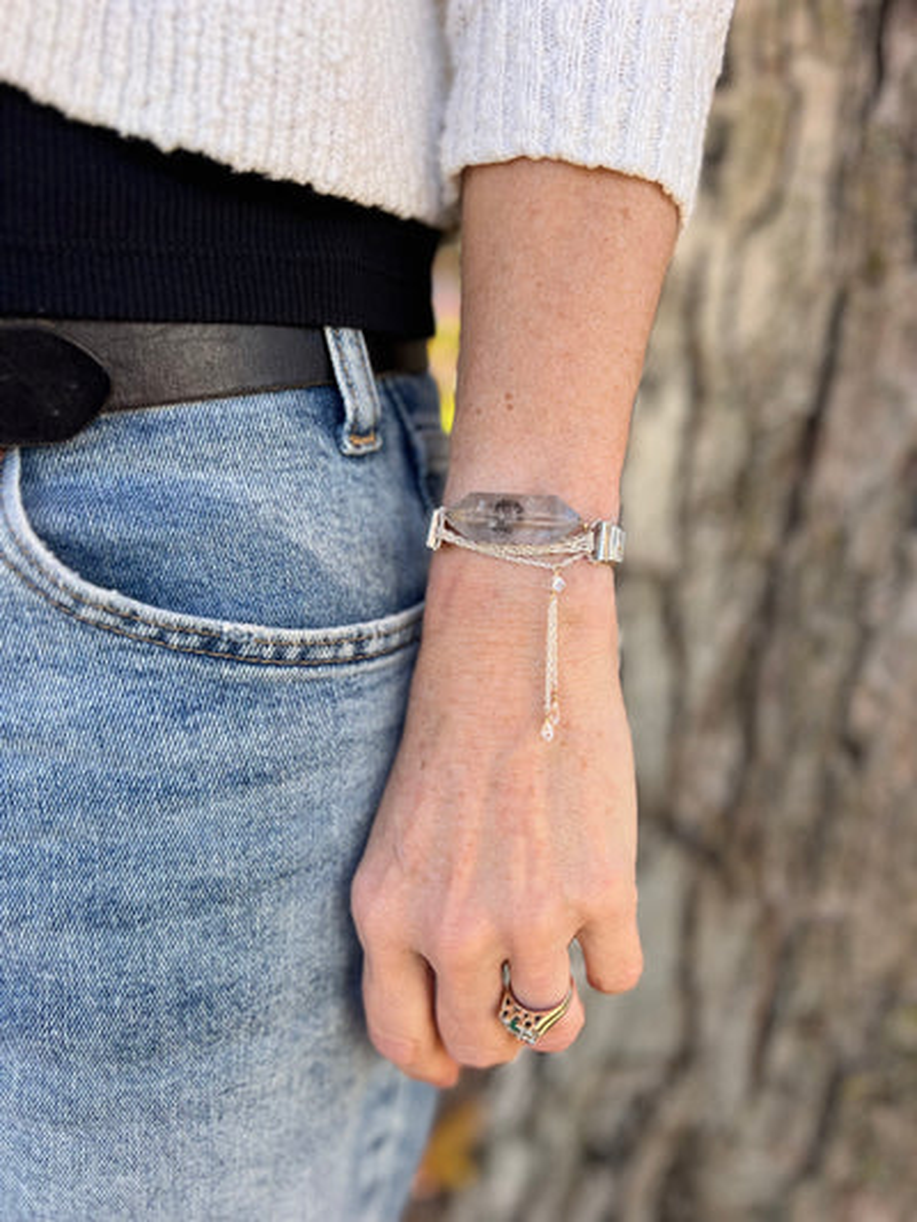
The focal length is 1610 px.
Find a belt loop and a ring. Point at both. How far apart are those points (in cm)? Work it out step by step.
Belt loop: pixel (356, 390), depth: about 53.4 cm
Ring: pixel (528, 1016), depth: about 54.7 cm
Difference across the image: about 21.9 cm
Depth difference = 54.7 - 53.4 = 1.3 cm
Distance = sqrt(difference across the image^2 + depth difference^2) = sqrt(21.9^2 + 1.3^2) = 21.9 cm
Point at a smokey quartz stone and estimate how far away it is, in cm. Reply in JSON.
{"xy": [514, 519], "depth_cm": 52.5}
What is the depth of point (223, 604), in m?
0.511
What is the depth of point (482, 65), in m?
0.531
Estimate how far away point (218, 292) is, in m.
0.506
